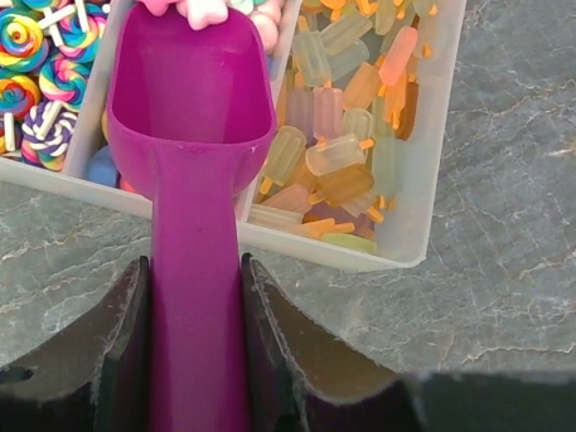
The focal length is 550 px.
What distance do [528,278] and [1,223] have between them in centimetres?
26.4

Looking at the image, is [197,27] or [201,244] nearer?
[201,244]

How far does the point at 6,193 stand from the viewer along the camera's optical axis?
24.1cm

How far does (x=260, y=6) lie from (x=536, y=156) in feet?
0.553

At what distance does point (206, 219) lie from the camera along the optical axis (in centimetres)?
14.3

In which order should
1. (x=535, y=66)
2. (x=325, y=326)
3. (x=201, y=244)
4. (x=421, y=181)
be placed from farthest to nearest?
(x=535, y=66)
(x=325, y=326)
(x=421, y=181)
(x=201, y=244)

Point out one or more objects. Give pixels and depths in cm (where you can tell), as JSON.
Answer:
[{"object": "purple scoop", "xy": [189, 95], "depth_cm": 21.7}, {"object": "clear divided tray", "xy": [429, 158]}]

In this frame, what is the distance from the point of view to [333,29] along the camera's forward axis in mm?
271

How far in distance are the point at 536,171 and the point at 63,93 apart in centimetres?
24.4

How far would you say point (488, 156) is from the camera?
0.305 meters

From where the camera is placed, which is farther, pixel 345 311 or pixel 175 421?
pixel 345 311

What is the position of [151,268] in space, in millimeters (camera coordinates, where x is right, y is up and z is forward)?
(-34, -13, 132)

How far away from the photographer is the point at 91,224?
0.249 m

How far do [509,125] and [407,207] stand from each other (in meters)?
0.098

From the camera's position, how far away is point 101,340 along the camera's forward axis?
0.285 ft

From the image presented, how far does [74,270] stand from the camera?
244 millimetres

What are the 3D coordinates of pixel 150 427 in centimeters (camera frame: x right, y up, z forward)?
(-2.7, -4.1, 10.4)

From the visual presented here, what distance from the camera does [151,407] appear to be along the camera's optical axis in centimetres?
10.7
